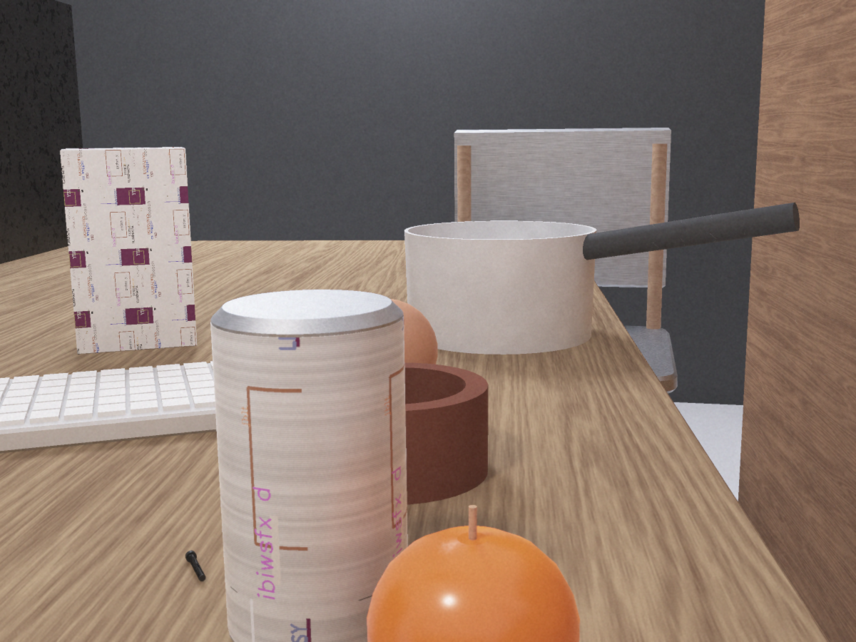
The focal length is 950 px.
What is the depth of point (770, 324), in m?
1.498
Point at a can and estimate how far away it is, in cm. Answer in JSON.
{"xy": [309, 459], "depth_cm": 30.5}
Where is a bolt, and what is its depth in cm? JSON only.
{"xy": [195, 565], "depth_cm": 39.6}
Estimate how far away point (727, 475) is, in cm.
236.7
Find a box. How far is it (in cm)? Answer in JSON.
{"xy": [129, 248], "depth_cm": 79.6}
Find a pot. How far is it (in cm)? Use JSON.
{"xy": [541, 274], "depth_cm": 77.4}
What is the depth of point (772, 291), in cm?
148.6
